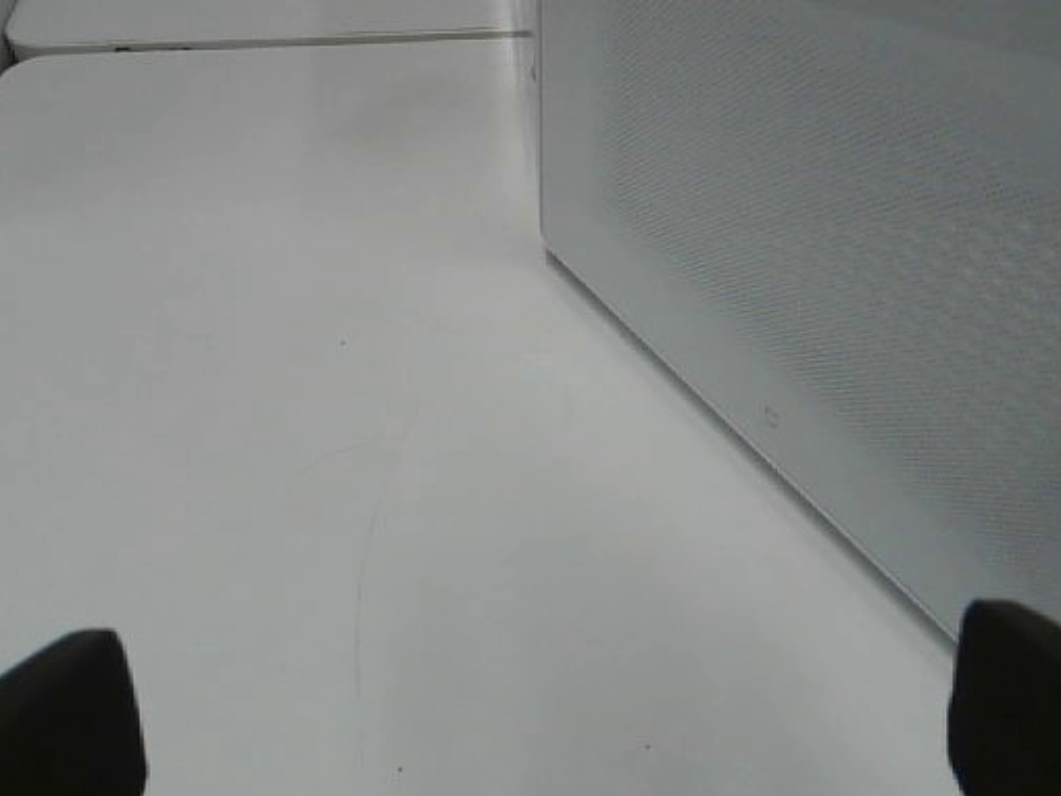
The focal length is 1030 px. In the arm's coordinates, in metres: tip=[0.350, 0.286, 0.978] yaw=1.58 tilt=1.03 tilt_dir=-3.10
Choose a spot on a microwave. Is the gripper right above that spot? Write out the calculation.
Microwave: at (886, 274)
Spot straight below the gripper: below the picture
Offset right in the picture ≈ 0.109 m
Offset up in the picture ≈ 0.206 m
Picture right, in the arm's axes = (cos(yaw), sin(yaw)) = (cos(1.58), sin(1.58)) = (-0.009, 1.000)
Picture up, in the arm's axes = (-sin(yaw), cos(yaw)) = (-1.000, -0.009)
Move = offset right × picture right + offset up × picture up = 0.109 × (-0.009, 1.000) + 0.206 × (-1.000, -0.009) = (-0.207, 0.107) m
Target = tip + move = (0.350, 0.286) + (-0.207, 0.107) = (0.143, 0.393) m
Length of the move = √((-0.207)² + 0.107²) = 0.233 m
Lined up (within 0.02 m)? 0.233 ≥ 0.02, so no
